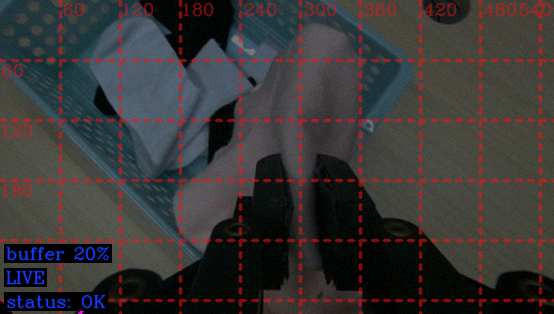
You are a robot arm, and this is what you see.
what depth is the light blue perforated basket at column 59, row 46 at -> 305 millimetres.
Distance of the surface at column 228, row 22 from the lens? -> 322 millimetres.
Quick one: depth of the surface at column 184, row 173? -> 300 millimetres.
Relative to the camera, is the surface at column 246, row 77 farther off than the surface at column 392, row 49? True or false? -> True.
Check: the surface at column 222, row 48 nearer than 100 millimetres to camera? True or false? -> False.
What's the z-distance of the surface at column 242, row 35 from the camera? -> 327 millimetres.
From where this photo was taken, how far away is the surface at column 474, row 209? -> 289 millimetres.
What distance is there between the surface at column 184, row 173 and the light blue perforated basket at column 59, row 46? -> 178 millimetres.
